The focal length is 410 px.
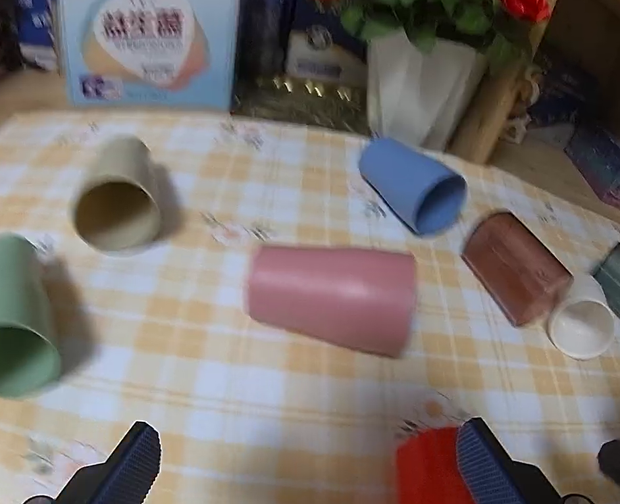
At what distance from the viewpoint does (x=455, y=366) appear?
0.940 feet

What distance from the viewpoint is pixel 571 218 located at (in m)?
0.511

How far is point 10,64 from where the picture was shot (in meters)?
0.636

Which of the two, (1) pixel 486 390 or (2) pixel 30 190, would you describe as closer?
(1) pixel 486 390

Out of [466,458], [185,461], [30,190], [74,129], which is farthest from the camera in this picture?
[74,129]

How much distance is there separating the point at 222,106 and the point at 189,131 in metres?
0.131

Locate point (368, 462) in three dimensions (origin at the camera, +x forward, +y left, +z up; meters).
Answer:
(0.223, -0.037, -0.128)

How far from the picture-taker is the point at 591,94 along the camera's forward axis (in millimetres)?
673

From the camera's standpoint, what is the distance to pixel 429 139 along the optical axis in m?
0.535

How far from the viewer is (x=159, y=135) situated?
1.468 ft

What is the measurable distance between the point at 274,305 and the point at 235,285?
62 mm

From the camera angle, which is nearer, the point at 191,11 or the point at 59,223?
the point at 59,223

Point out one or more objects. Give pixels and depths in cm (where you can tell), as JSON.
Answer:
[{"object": "light blue box", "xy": [151, 35], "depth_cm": 48.3}, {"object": "red cup", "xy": [431, 496]}, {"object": "checked tablecloth", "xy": [243, 401], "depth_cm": 23.9}]

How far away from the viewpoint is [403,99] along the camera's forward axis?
493 mm

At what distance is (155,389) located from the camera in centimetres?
23.3

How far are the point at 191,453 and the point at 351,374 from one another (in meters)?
0.119

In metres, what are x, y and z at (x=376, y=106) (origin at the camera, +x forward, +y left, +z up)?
(0.541, -0.093, 0.206)

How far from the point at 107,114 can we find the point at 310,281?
41.1 centimetres
